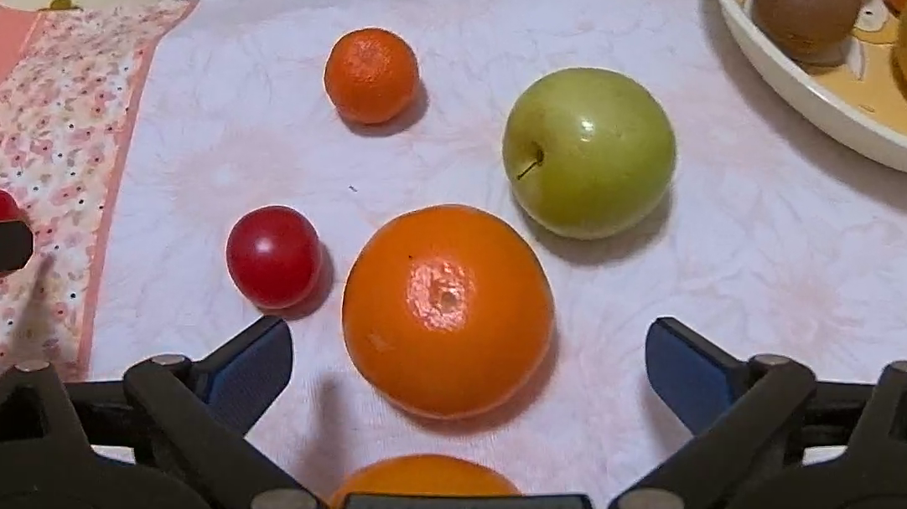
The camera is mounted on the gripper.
Operator: Where is the small mandarin located with respect to the camera? Answer as x, y, z in inches, with axes x right, y up, z forward.
Robot: (-1.3, 1.5, 8.9)
Operator: What is the position of the green apple in inches, measured from the camera along the axes x right, y up, z forward?
Robot: (1.4, 0.3, 7.1)
